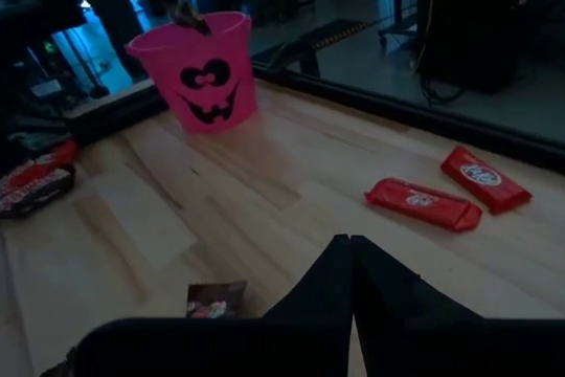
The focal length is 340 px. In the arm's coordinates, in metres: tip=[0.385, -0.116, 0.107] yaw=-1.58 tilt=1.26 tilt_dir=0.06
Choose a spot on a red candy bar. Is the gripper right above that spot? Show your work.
Red candy bar: at (427, 204)
Spot straight below the gripper: below the picture
Offset right in the picture: about 0.055 m
Offset up in the picture: about 0.134 m
Picture right, in the arm's axes = (cos(yaw), sin(yaw)) = (cos(-1.58), sin(-1.58)) = (-0.009, -1.000)
Picture up, in the arm's axes = (-sin(yaw), cos(yaw)) = (1.000, -0.009)
Move = offset right * picture right + offset up * picture up = 0.055 * (-0.009, -1.000) + 0.134 * (1.000, -0.009) = (0.134, -0.056) m
New position = tip + move = (0.385, -0.116) + (0.134, -0.056) = (0.519, -0.172) m
Distance to move = sqrt(0.134^2 + (-0.056)^2) = 0.145 m
Lined up (within 0.02 m)? 0.145 >= 0.02, so no
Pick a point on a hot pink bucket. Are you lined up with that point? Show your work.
Hot pink bucket: at (197, 66)
Spot straight below the gripper: below the picture
Offset right in the picture: about -0.162 m
Offset up in the picture: about 0.322 m
Picture right, in the arm's axes = (cos(yaw), sin(yaw)) = (cos(-1.58), sin(-1.58)) = (-0.009, -1.000)
Picture up, in the arm's axes = (-sin(yaw), cos(yaw)) = (1.000, -0.009)
Move = offset right * picture right + offset up * picture up = -0.162 * (-0.009, -1.000) + 0.322 * (1.000, -0.009) = (0.323, 0.159) m
New position = tip + move = (0.385, -0.116) + (0.323, 0.159) = (0.708, 0.043) m
Distance to move = sqrt(0.323^2 + 0.159^2) = 0.360 m
Lined up (within 0.02 m)? 0.360 >= 0.02, so no
